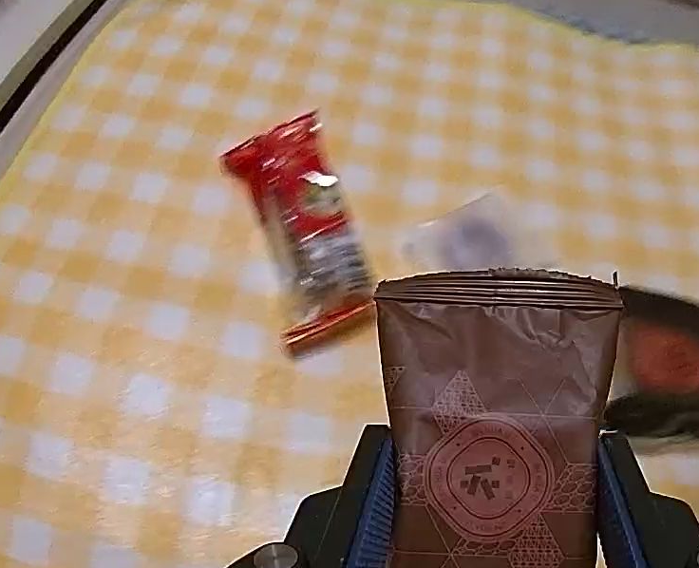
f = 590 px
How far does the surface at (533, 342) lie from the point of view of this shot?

The picture puts the surface at (533, 342) at a depth of 110 millimeters.

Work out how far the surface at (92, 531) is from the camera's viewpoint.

The range from the camera to the surface at (92, 531) is 214 millimeters.

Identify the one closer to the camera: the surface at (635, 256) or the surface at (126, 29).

Between the surface at (126, 29) and the surface at (635, 256), the nearer to the camera turns out to be the surface at (635, 256).

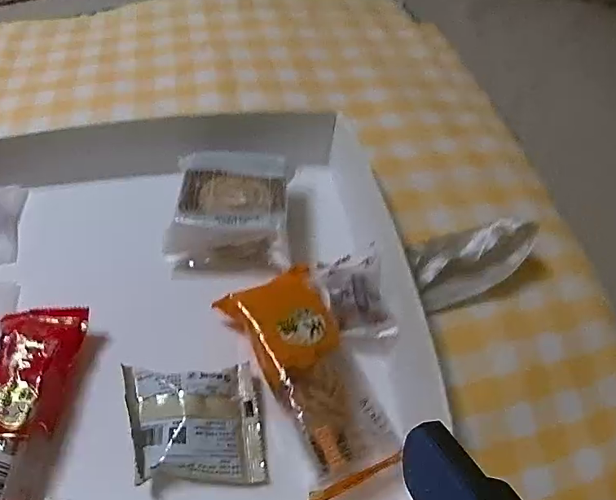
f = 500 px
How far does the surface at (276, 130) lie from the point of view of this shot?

The picture puts the surface at (276, 130) at a depth of 352 millimeters.

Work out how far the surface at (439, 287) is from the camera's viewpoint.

The range from the camera to the surface at (439, 287) is 310 millimeters.

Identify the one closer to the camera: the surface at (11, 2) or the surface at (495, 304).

Between the surface at (495, 304) and the surface at (11, 2), the nearer to the camera turns out to be the surface at (495, 304).

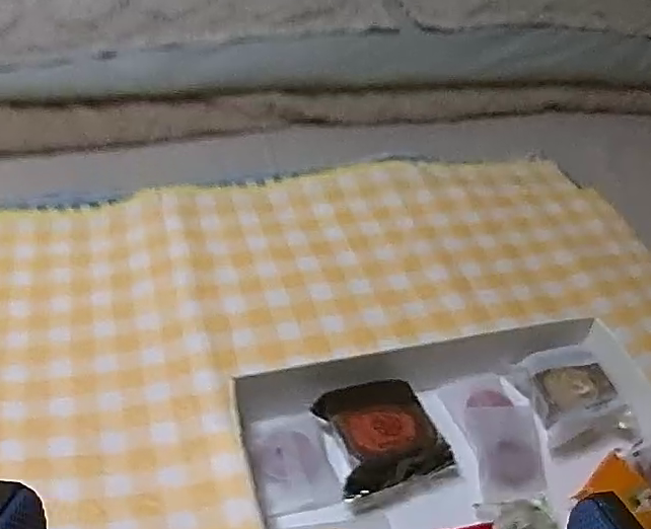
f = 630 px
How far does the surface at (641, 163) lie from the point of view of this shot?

The picture puts the surface at (641, 163) at a depth of 837 millimeters.

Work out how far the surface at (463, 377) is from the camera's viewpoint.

The range from the camera to the surface at (463, 377) is 454 millimeters.

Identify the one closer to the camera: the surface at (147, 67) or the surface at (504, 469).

Between the surface at (504, 469) and the surface at (147, 67), the nearer to the camera turns out to be the surface at (504, 469).

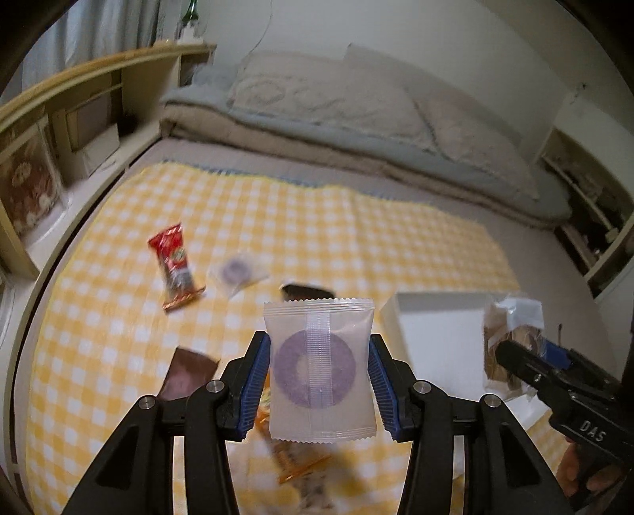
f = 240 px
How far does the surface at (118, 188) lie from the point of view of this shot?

The picture puts the surface at (118, 188) at a depth of 329 millimeters.

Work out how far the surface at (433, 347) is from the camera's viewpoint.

The range from the camera to the surface at (433, 347) is 319 millimeters.

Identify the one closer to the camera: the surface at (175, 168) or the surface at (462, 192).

Between the surface at (462, 192) and the surface at (175, 168), the nearer to the camera turns out to be the surface at (175, 168).

